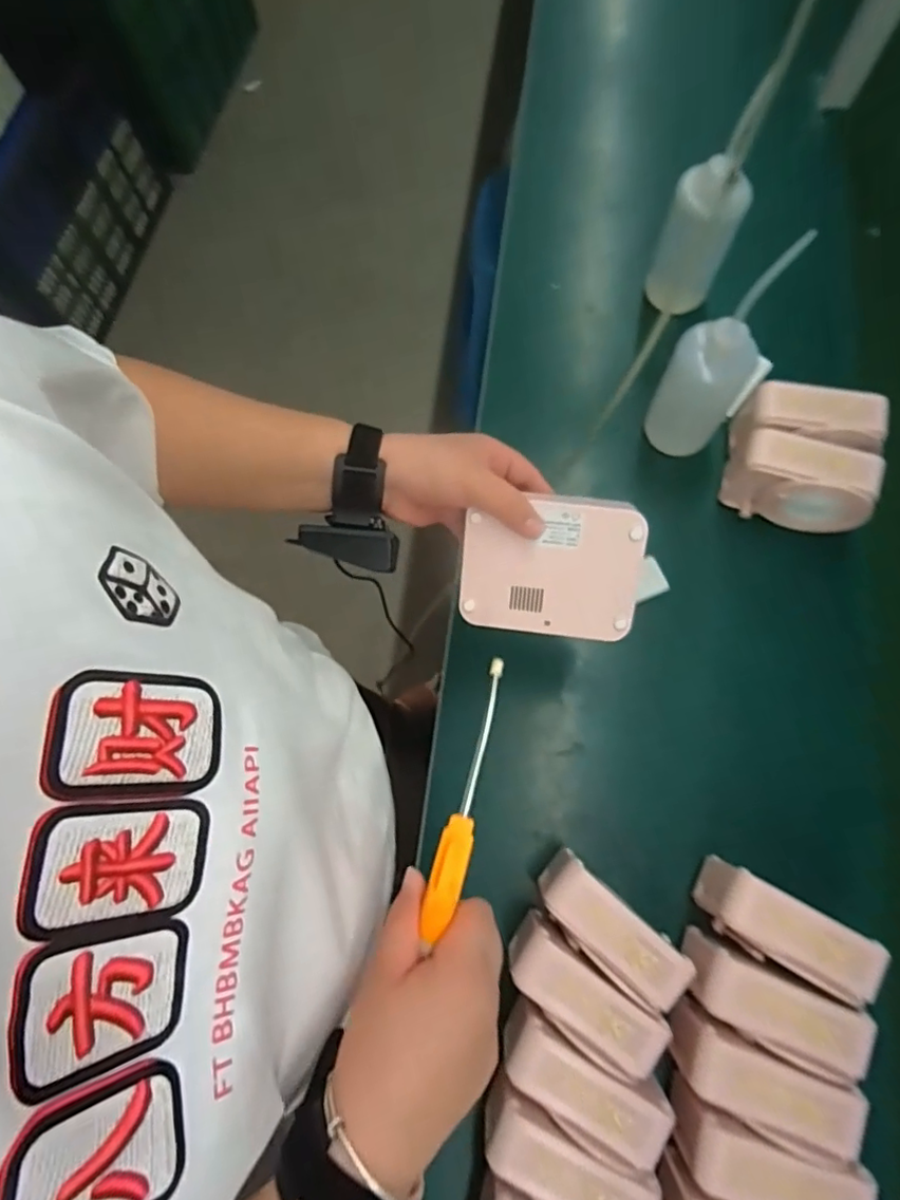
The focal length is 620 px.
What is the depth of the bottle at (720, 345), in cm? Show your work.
Edges: (816, 234), (648, 442)
Physical size ≈ 26.4 cm
Apparent size = √((816 - 648)² + (442 - 234)²) = 267 px
Distance from the camera = focal length · physical size / apparent size = 620 · 26.4 / 267 = 61.3 cm
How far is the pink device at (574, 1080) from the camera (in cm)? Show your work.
Edges: (503, 1040), (667, 1141)
Physical size ≈ 15.1 cm
Apparent size = √((667 - 503)² + (1141 - 1040)²) = 193 px
Distance from the camera = focal length · physical size / apparent size = 620 · 15.1 / 193 = 48.5 cm
